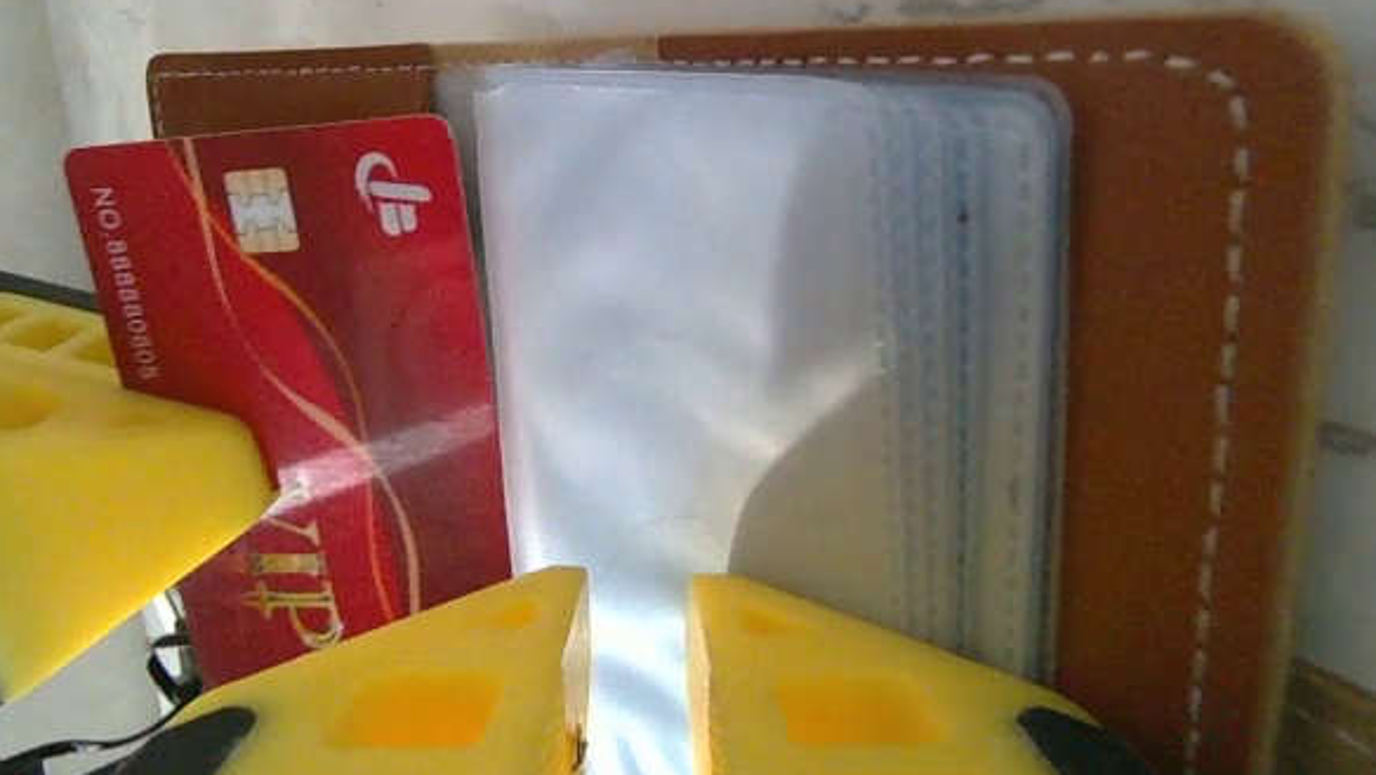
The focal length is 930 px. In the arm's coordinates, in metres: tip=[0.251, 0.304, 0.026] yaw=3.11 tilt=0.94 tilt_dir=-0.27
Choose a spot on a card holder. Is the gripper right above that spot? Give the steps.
Card holder: at (1167, 394)
Spot straight below the gripper: (678, 600)
Error right in the image ~ 0.042 m
Error up in the image ~ 0.035 m
Image right, in the arm's axes = (cos(yaw), sin(yaw)) = (cos(3.11), sin(3.11)) = (-1.000, 0.032)
Image up, in the arm's axes = (-sin(yaw), cos(yaw)) = (-0.032, -1.000)
Move = error right * image right + error up * image up = 0.042 * (-1.000, 0.032) + 0.035 * (-0.032, -1.000) = (-0.043, -0.034) m
Goal = tip + move = (0.251, 0.304) + (-0.043, -0.034) = (0.208, 0.270) m
Length of the move = sqrt((-0.043)**2 + (-0.034)**2) = 0.055 m
Lined up (within 0.02 m)? 0.055 >= 0.02, so no
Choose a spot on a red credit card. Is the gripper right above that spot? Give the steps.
Red credit card: at (331, 323)
Spot straight below the gripper: (678, 600)
Error right in the image ~ -0.054 m
Error up in the image ~ 0.019 m
Image right, in the arm's axes = (cos(yaw), sin(yaw)) = (cos(3.11), sin(3.11)) = (-1.000, 0.032)
Image up, in the arm's axes = (-sin(yaw), cos(yaw)) = (-0.032, -1.000)
Move = error right * image right + error up * image up = -0.054 * (-1.000, 0.032) + 0.019 * (-0.032, -1.000) = (0.053, -0.021) m
Goal = tip + move = (0.251, 0.304) + (0.053, -0.021) = (0.304, 0.283) m
Length of the move = sqrt(0.053**2 + (-0.021)**2) = 0.057 m
Lined up (within 0.02 m)? 0.057 >= 0.02, so no
